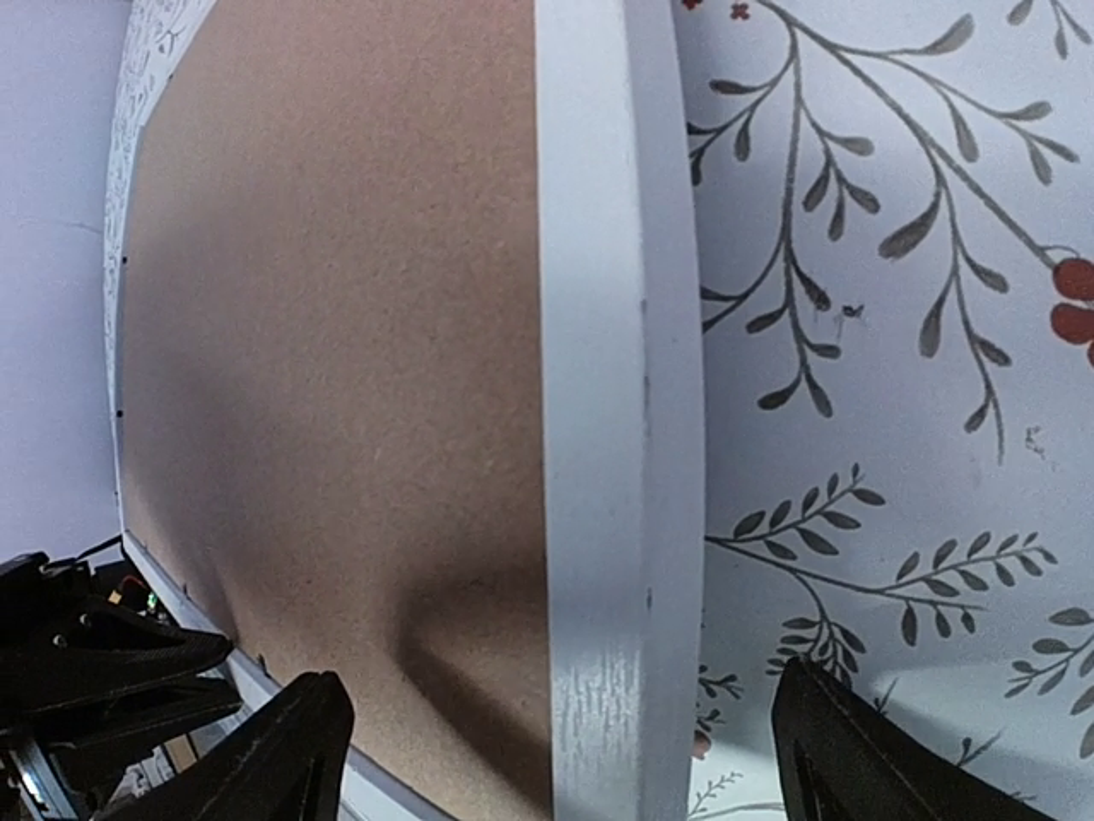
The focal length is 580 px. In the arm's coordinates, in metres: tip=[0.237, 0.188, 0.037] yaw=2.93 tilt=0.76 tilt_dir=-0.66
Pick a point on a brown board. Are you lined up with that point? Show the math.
Brown board: pixel (332, 437)
Spot straight below the gripper: (557, 706)
Gap right in the picture ≈ -0.069 m
Gap up in the picture ≈ 0.040 m
Picture right, in the arm's axes = (cos(yaw), sin(yaw)) = (cos(2.93), sin(2.93)) = (-0.978, 0.210)
Picture up, in the arm's axes = (-sin(yaw), cos(yaw)) = (-0.210, -0.978)
Move = gap right * picture right + gap up * picture up = -0.069 * (-0.978, 0.210) + 0.040 * (-0.210, -0.978) = (0.059, -0.054) m
New position = tip + move = (0.237, 0.188) + (0.059, -0.054) = (0.296, 0.134) m
Length of the move = sqrt(0.059^2 + (-0.054)^2) = 0.080 m
Lined up (within 0.02 m)? 0.080 >= 0.02, so no
